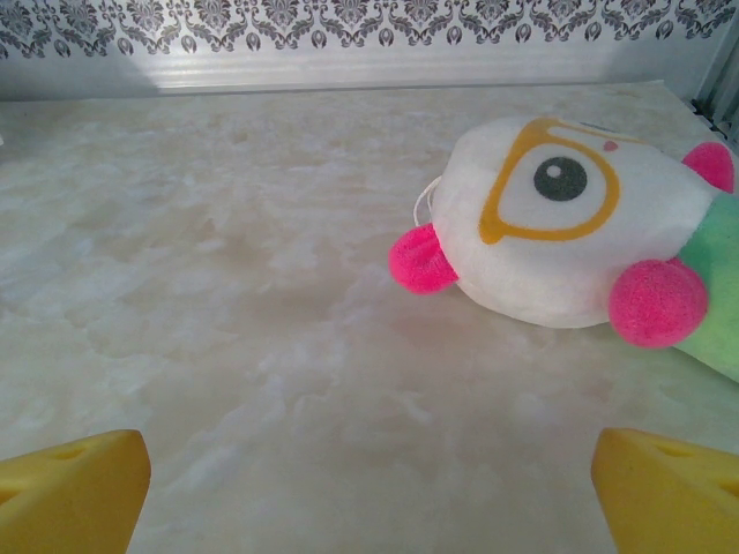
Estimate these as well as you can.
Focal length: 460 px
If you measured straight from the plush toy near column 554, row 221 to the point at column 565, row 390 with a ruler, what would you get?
3.0 in

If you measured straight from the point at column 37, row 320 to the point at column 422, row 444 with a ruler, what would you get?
8.3 in

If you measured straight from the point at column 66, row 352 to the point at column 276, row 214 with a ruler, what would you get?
5.5 in

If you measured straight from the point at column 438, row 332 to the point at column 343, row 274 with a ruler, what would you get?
2.5 in

